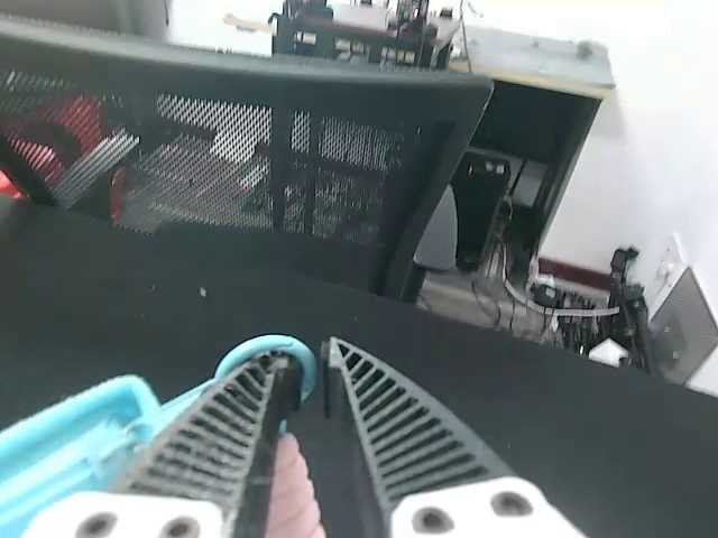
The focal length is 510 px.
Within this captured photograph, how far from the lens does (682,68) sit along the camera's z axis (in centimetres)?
116.5

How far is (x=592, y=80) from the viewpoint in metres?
1.08

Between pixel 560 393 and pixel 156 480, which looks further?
pixel 560 393

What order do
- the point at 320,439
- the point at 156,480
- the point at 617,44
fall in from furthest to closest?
the point at 617,44, the point at 320,439, the point at 156,480

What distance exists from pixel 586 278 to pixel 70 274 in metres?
1.45

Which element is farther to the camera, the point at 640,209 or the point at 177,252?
the point at 640,209

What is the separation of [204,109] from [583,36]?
3.942 ft

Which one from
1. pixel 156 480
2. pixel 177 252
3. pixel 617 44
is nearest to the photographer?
pixel 156 480

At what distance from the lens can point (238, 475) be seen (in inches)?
3.39

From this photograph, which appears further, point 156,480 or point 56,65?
point 56,65

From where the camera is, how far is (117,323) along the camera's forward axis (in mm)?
399

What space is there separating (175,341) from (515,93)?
114.1 cm

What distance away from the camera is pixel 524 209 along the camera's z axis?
150.3cm

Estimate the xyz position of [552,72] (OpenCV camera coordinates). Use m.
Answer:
(0.431, -0.411, 1.101)

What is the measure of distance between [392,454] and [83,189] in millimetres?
487

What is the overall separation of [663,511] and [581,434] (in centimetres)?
6.3

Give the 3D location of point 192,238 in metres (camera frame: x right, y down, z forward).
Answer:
(-0.162, -0.025, 0.516)

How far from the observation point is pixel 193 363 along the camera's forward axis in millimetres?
373

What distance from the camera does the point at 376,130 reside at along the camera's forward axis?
1.314 ft

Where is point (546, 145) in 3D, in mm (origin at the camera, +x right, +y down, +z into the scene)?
(517, -314, 1359)

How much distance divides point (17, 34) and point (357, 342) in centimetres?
33.2

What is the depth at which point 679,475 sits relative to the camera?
0.33 m

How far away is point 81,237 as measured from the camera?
48.0cm
